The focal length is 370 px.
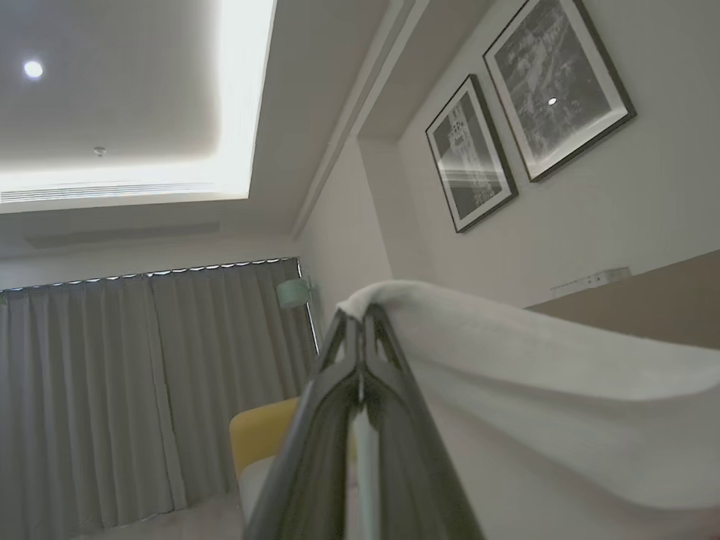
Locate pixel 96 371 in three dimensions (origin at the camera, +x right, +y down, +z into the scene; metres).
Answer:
(-2.194, 0.845, 2.941)

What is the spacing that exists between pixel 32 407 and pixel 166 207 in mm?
1900

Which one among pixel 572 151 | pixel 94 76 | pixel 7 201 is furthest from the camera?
pixel 7 201

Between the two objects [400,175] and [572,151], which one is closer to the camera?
[572,151]

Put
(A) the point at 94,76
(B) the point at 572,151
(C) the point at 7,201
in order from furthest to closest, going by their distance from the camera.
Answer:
(C) the point at 7,201
(A) the point at 94,76
(B) the point at 572,151

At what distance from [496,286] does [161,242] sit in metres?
3.089

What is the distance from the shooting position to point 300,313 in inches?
146.20

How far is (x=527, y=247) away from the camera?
4.985 ft

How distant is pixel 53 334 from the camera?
9.614 ft

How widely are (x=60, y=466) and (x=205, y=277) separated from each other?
1.881 m

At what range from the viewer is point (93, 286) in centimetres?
316.0

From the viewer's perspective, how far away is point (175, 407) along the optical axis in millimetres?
3058

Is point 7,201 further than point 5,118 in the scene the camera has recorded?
Yes

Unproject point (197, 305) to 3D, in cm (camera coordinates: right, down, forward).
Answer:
(-152.4, 33.5, 340.5)

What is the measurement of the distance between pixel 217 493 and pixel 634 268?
331.8 cm

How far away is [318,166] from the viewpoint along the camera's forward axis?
2856 millimetres

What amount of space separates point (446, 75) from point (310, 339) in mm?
2602

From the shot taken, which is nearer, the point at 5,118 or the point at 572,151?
the point at 572,151

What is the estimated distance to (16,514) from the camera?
2443 mm

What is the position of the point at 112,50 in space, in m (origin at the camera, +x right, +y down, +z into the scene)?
(-1.243, -1.107, 1.820)

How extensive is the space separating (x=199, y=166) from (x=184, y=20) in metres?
1.206

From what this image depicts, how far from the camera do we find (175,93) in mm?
2155

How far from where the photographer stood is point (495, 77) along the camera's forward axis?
1.571 meters
